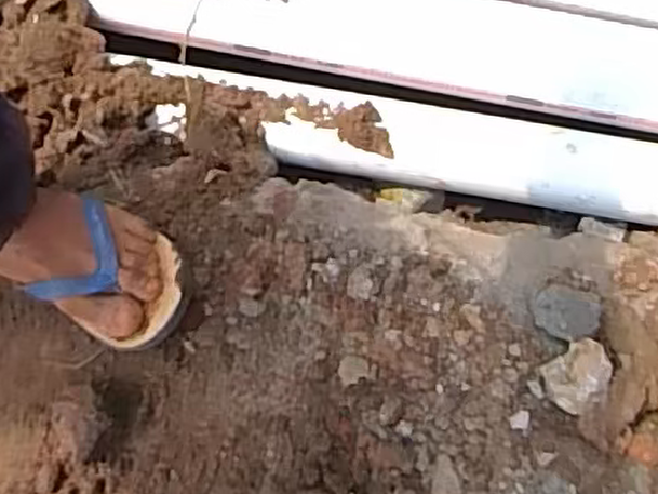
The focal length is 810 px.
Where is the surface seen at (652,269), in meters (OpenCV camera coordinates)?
(0.302, 0.021, 0.737)

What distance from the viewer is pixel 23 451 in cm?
74.9

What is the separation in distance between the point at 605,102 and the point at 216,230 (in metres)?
0.43

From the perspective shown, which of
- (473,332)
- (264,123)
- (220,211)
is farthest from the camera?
(264,123)

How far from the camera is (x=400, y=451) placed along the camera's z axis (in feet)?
2.22

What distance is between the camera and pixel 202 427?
72.5 centimetres

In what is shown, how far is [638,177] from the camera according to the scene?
2.696 ft

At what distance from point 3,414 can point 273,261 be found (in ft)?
0.88

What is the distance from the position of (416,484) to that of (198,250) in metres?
0.28

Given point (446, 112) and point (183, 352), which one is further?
point (446, 112)

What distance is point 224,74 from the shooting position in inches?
35.58

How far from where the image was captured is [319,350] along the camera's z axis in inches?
28.61

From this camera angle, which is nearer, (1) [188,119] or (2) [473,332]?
(2) [473,332]

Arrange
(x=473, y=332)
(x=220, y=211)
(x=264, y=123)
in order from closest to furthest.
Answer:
(x=473, y=332) → (x=220, y=211) → (x=264, y=123)

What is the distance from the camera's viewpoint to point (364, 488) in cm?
67.0

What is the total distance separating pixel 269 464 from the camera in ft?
2.30

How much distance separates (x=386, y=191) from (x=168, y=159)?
0.24m

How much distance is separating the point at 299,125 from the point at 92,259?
25.7cm

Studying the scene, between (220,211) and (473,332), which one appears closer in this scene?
(473,332)

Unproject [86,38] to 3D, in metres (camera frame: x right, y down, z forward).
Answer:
(-0.254, -0.222, 0.880)

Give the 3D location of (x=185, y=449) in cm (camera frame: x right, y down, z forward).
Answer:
(-11.9, 16.9, 72.4)

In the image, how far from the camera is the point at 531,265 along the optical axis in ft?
2.46

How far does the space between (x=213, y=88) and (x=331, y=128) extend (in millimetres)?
132
